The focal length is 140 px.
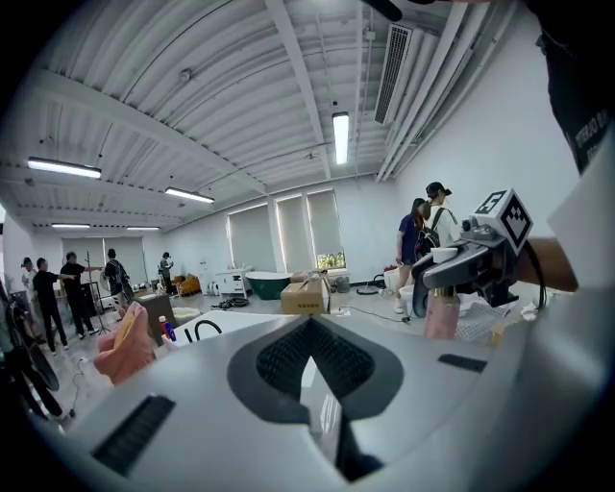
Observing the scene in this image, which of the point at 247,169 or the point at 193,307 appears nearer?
the point at 247,169

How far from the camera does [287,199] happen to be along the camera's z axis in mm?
3900

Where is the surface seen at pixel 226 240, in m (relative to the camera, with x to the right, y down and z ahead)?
(-2.624, -0.173, 4.278)

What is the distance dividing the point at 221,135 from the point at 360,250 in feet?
11.616

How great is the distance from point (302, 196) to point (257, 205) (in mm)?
1377

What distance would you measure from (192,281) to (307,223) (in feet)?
15.040

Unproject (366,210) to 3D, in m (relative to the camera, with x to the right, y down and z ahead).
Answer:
(1.433, -0.868, 3.372)

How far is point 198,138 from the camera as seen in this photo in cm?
145.0

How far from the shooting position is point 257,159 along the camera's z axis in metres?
2.348

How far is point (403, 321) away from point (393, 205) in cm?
269.5

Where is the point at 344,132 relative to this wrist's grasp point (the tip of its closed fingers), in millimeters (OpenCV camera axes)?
(448, -1494, 1413)

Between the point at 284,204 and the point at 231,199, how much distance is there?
165.7 cm

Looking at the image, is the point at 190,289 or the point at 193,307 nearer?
the point at 193,307

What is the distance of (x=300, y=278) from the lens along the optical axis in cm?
301.2

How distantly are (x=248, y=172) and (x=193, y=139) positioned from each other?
1.372 m

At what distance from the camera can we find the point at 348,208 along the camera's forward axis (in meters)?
3.483

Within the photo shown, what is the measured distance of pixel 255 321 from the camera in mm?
1360

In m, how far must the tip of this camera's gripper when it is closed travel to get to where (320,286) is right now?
2.194

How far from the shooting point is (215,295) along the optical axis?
161.96 inches

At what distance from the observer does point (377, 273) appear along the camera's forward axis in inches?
131.33

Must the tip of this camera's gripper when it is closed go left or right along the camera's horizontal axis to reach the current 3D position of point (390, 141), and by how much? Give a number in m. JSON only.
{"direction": "right", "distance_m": 1.367}

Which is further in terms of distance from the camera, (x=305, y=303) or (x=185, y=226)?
(x=185, y=226)

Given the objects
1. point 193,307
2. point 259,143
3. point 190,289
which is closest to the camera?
point 259,143

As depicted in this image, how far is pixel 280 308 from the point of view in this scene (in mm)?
2756

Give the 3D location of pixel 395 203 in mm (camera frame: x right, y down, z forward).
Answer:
(2138, -1056, 3174)

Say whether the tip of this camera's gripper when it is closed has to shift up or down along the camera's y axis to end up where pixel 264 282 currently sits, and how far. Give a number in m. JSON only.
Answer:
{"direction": "down", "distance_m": 0.785}

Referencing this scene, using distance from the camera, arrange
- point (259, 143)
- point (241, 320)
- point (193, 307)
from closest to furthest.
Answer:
point (241, 320) < point (259, 143) < point (193, 307)
